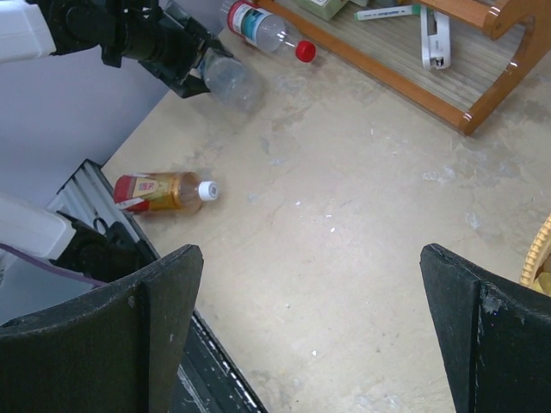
Find which of the spot at pixel (179, 345) and the spot at pixel (77, 368) lies farther from the camera.
spot at pixel (179, 345)
The spot at pixel (241, 239) is how far from the camera in centimetres?
58.5
Which is the closer of the two, the spot at pixel (524, 188) or the spot at pixel (127, 160)?
spot at pixel (524, 188)
the depth at the spot at pixel (55, 292) in centimetres?
73.4
What's the straight distance from the spot at pixel (127, 160) over to the spot at pixel (77, 368) in centimetres?
75.2
what depth is the spot at pixel (4, 164) at
(Unit: centimetres)
73.2
What's the spatial distance between the spot at pixel (179, 345) and the spot at pixel (55, 292) in centimetres?
72.2
How far does the spot at pixel (4, 164) sit from the spot at pixel (241, 239) in centimetres?
48.5
